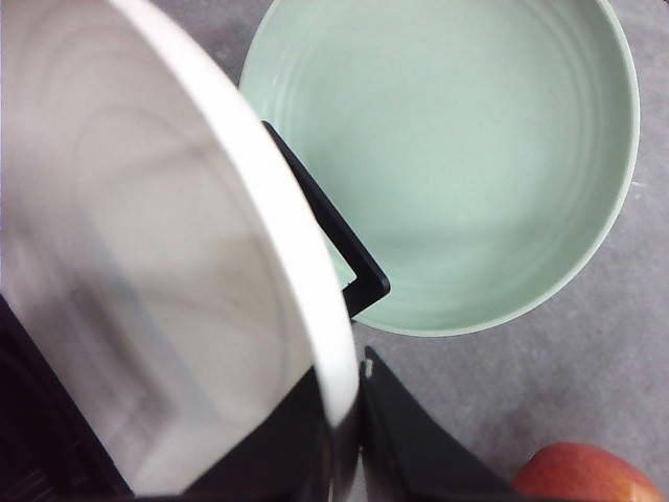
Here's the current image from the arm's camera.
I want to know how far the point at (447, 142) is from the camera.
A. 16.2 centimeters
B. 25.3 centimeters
B
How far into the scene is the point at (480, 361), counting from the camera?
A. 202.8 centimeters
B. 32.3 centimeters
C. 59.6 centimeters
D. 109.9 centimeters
B
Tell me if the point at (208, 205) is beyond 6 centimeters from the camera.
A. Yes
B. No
A
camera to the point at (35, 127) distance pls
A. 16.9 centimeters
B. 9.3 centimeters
A
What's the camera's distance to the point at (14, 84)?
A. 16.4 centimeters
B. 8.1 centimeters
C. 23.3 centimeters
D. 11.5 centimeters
A
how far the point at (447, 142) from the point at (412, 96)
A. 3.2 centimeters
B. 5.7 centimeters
A
